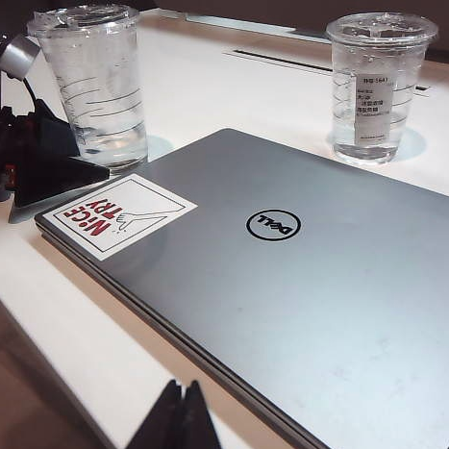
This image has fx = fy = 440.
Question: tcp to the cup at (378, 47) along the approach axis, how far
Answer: 32.5 cm from the fingertips.

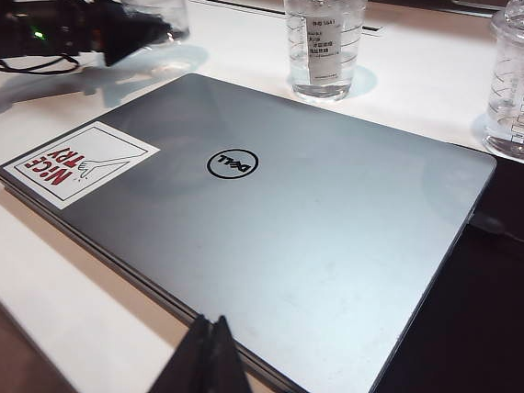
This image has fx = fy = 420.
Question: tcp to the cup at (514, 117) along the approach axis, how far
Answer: 23.8 cm from the fingertips.

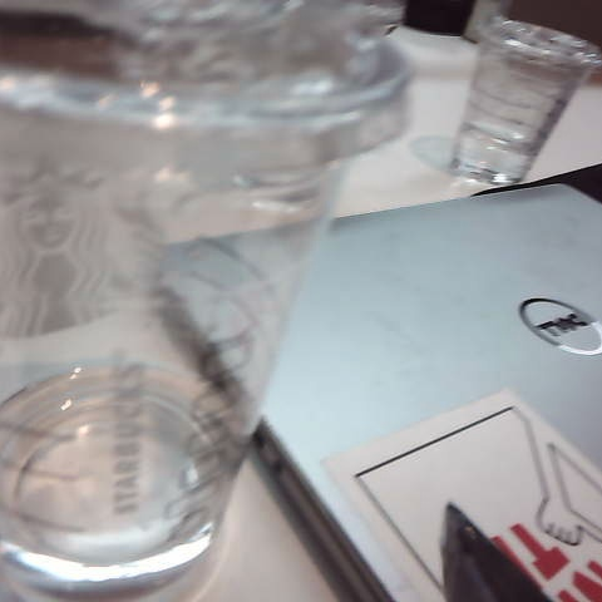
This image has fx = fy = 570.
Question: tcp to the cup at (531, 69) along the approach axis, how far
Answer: 35.6 cm from the fingertips.

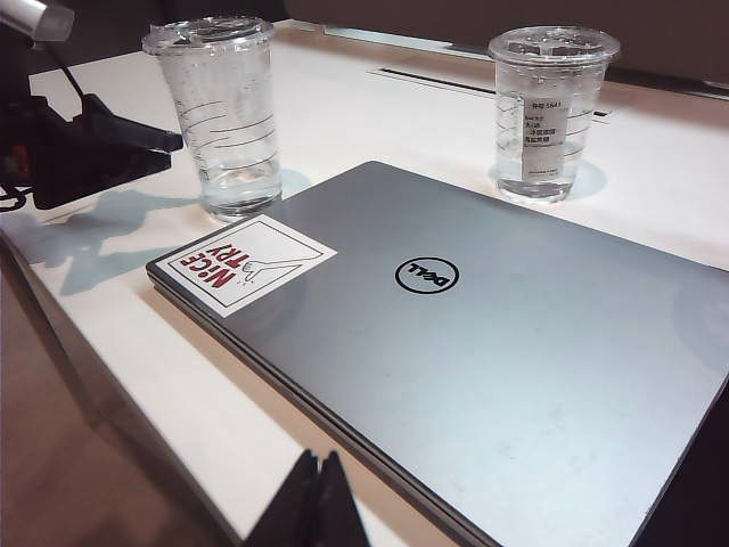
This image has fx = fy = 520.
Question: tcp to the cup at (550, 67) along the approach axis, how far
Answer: 32.5 cm from the fingertips.

